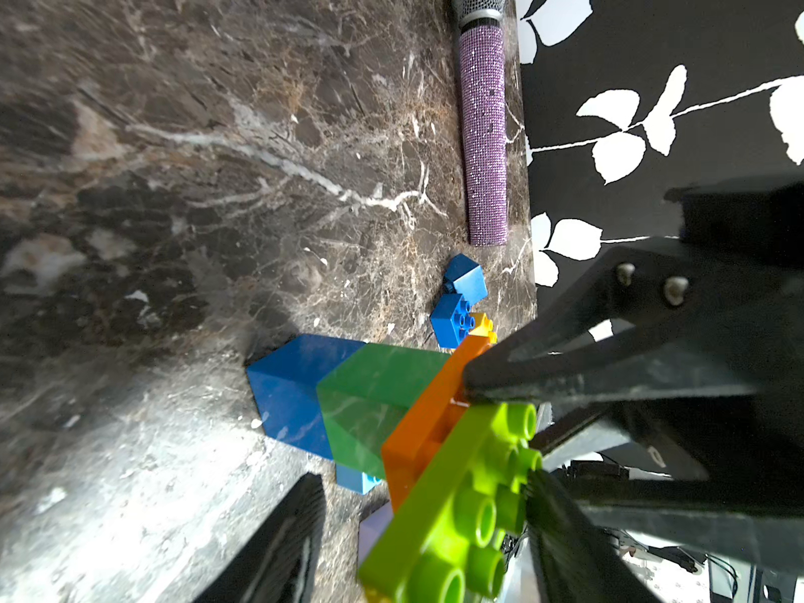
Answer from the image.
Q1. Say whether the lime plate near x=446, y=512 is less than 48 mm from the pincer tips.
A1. Yes.

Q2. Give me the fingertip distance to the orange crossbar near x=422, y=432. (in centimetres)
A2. Looks like 2.0 cm.

